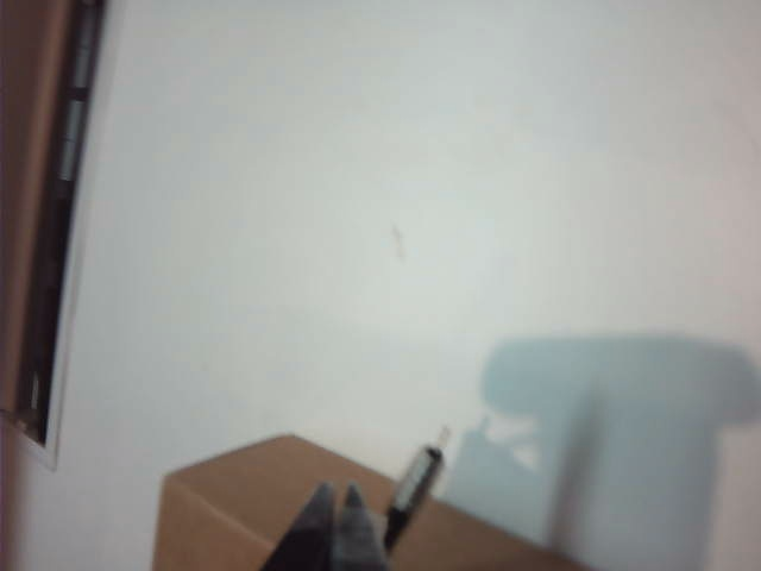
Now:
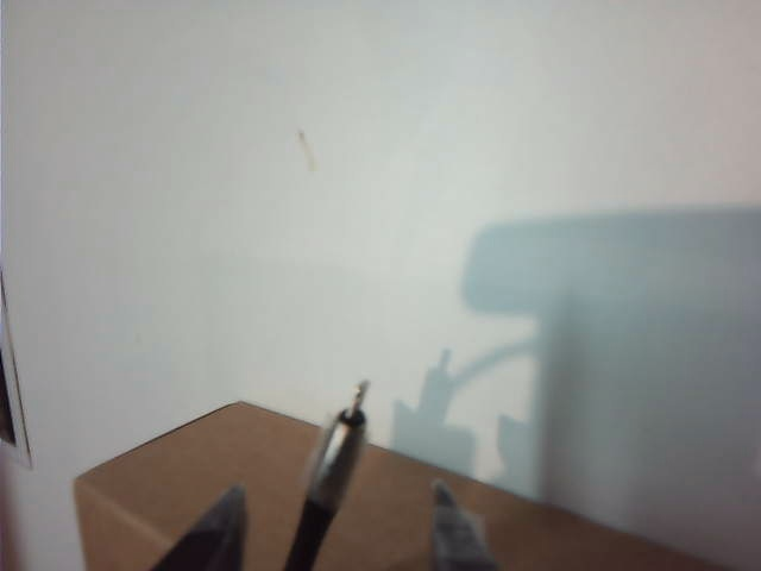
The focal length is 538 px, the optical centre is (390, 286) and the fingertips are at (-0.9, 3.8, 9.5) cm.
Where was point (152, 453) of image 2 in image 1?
[228, 465]
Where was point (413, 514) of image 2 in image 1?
[447, 542]
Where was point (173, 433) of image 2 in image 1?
[242, 452]
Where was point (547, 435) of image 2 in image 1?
[561, 497]
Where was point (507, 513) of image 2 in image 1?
[521, 554]
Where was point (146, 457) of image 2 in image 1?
[223, 467]
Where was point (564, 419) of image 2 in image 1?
[576, 486]
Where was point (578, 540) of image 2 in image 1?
out of view
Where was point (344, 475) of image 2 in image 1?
[423, 493]
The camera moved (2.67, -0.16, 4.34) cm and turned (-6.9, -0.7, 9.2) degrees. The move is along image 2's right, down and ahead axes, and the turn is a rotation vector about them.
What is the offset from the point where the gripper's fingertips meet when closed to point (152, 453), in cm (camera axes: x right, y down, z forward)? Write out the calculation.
In image 1: (228, 465)
Lens distortion: small
Corrected for the turn = (228, 465) rotated by (6.9, 0.7, -9.2) degrees = (265, 417)
Parallax in x = 265 - 152 = 113 px
Pixels from centre = 265 - 390 = -125 px
Depth = (focal length * move right - pixels from centre * move ahead) / parallax = (538 * 2.67 - (-125) * 4.34) / 113 = (1436.46 - (-542.5)) / 113 = 1978.96 / 113 = 17.5 cm
Right of the camera = (x - centre x) * depth / focal length = (152 - 390) * 17.5 / 538 = -7.7 cm
Down from the camera = (y - centre y) * depth / focal length = (453 - 286) * 17.5 / 538 = 5.4 cm
Offset = (right, down, depth) - fingertips = (-7.7, 5.4, 17.5) - (-0.9, 3.8, 9.5) = (-6.8, 1.6, 8.0) cm
Between the fingers? no
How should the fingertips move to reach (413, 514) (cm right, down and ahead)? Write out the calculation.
In image 1: (447, 542)
Lens distortion: small
Corrected for the turn = (447, 542) rotated by (6.9, 0.7, -9.2) degrees = (484, 455)
Parallax in x = 484 - 413 = 71 px
Pixels from centre = 484 - 390 = 94 px
Depth = (focal length * move right - pixels from centre * move ahead) / parallax = (538 * 2.67 - 94 * 4.34) / 71 = (1436.46 - 407.96) / 71 = 1028.5 / 71 = 14.5 cm
Right of the camera = (x - centre x) * depth / focal length = (413 - 390) * 14.5 / 538 = 0.6 cm
Down from the camera = (y - centre y) * depth / focal length = (514 - 286) * 14.5 / 538 = 6.1 cm
Offset = (right, down, depth) - fingertips = (0.6, 6.1, 14.5) - (-0.9, 3.8, 9.5) = (1.5, 2.3, 5.0) cm
Between the fingers? no
